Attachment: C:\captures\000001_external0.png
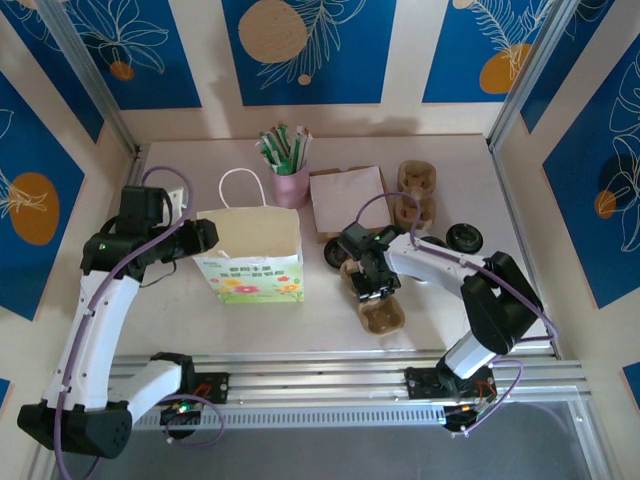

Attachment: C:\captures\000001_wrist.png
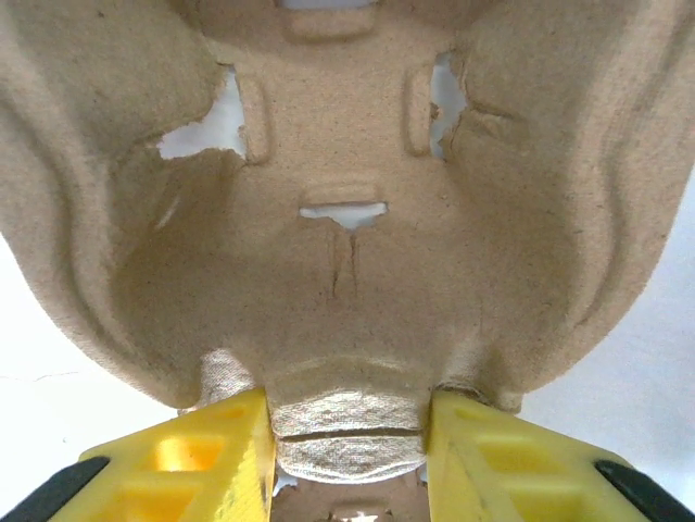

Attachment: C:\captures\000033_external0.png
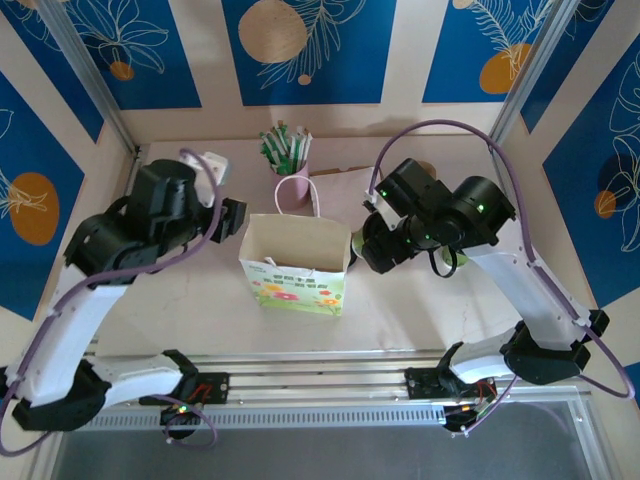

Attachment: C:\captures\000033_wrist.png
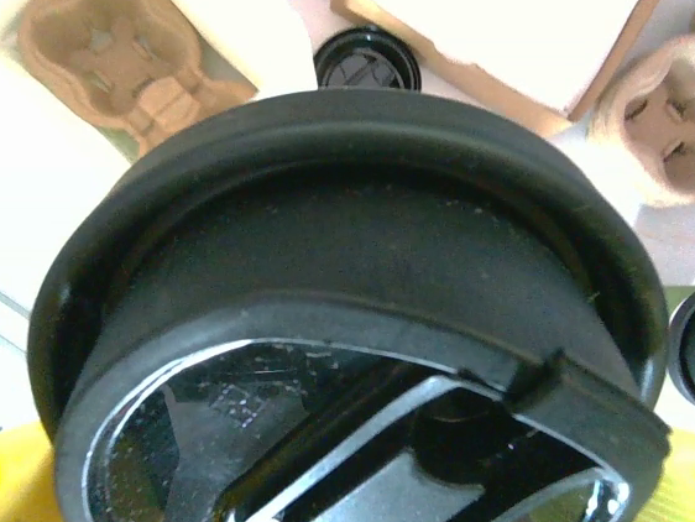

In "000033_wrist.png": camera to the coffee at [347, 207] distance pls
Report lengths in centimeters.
5.9 cm
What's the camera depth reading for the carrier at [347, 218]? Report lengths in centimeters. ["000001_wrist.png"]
10.2 cm
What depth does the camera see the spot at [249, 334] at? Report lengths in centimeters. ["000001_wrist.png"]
8.5 cm
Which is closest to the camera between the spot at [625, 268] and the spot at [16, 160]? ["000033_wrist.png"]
the spot at [625, 268]
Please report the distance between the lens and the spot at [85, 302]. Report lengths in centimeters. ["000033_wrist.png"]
6.9 cm
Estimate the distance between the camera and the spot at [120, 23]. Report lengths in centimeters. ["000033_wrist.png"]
36.8 cm
